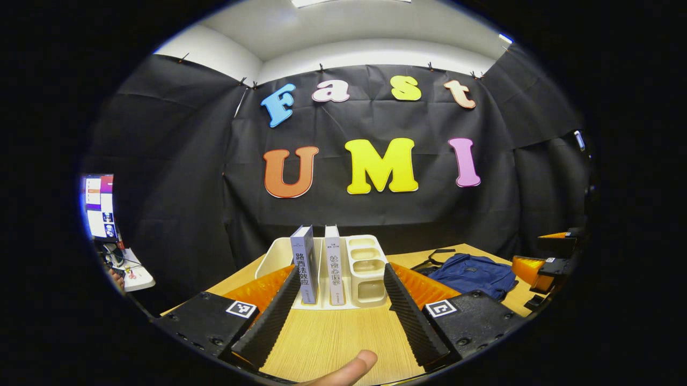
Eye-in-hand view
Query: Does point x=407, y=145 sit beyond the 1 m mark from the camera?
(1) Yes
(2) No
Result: (2)
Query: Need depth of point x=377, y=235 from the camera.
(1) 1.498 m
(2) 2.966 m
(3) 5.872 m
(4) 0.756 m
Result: (4)
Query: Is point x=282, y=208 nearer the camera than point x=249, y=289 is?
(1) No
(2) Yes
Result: (1)
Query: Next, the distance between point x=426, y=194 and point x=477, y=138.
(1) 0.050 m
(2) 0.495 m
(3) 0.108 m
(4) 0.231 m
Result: (2)
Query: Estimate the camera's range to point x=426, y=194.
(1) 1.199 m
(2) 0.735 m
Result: (2)
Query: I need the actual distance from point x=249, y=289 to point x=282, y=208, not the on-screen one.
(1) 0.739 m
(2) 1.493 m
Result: (1)
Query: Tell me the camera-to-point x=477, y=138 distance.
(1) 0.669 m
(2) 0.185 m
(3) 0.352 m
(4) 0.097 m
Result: (1)
